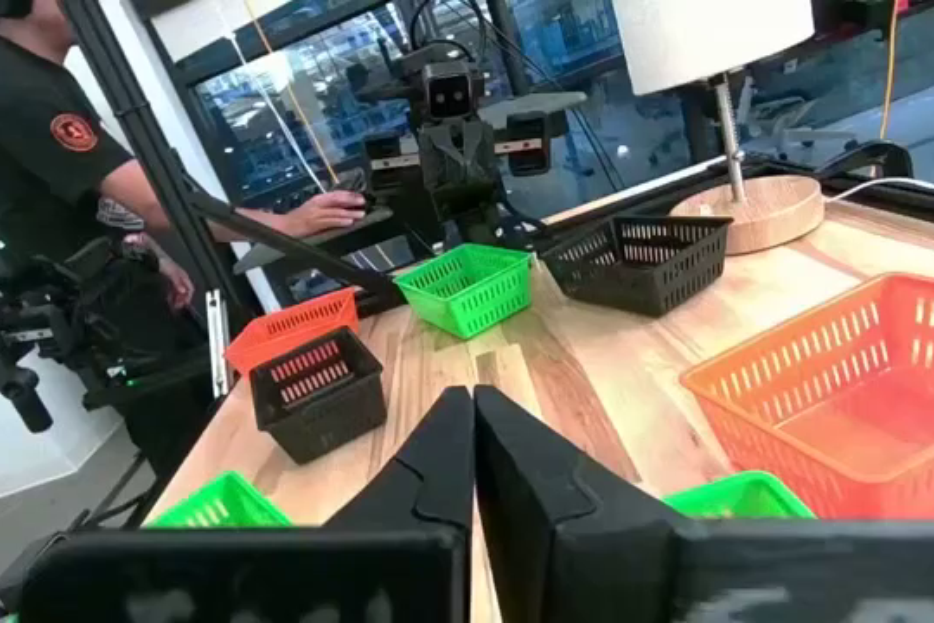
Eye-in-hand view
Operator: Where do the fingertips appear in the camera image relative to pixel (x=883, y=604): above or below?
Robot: Above.
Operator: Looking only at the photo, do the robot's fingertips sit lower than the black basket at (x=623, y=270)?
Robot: Yes.
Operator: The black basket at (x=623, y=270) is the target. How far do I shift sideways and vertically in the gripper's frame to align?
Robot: 17.1 cm to the right and 8.7 cm down.
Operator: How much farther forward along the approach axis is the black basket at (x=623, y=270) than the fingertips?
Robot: 38.8 cm.
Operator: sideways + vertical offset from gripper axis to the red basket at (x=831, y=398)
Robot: 24.2 cm to the right and 11.5 cm down.
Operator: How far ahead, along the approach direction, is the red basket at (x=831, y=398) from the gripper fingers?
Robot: 20.6 cm.
